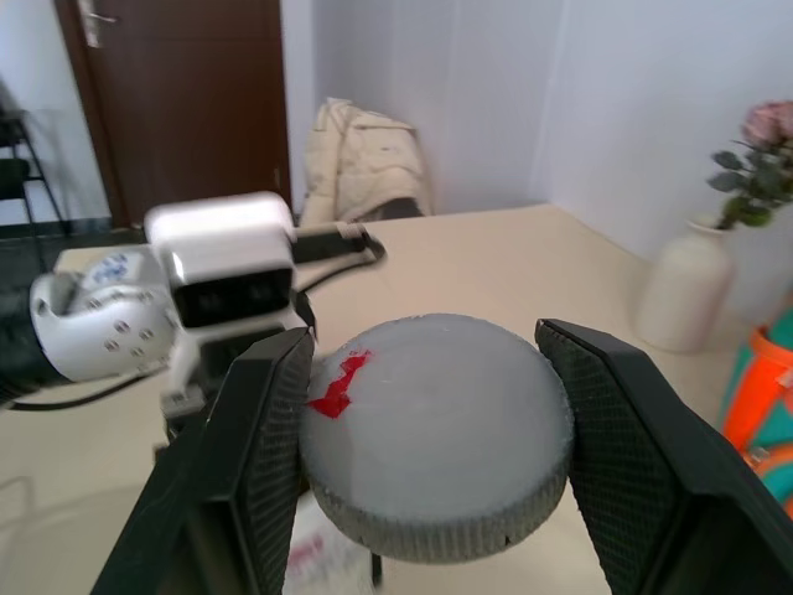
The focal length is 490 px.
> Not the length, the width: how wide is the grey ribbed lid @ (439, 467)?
Probably around 1.8 inches.
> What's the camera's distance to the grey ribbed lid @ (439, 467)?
Roughly 3.1 inches from the viewpoint.
